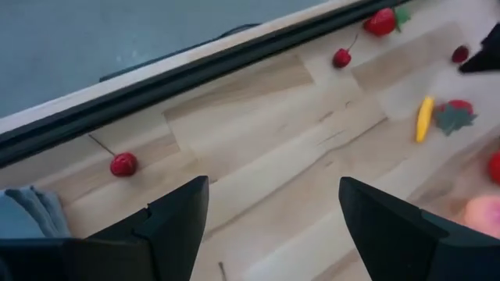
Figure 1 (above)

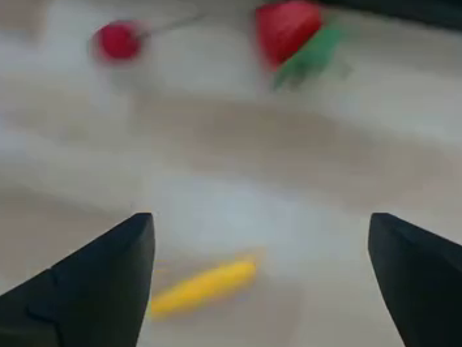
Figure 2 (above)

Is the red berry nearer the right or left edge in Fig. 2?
Left.
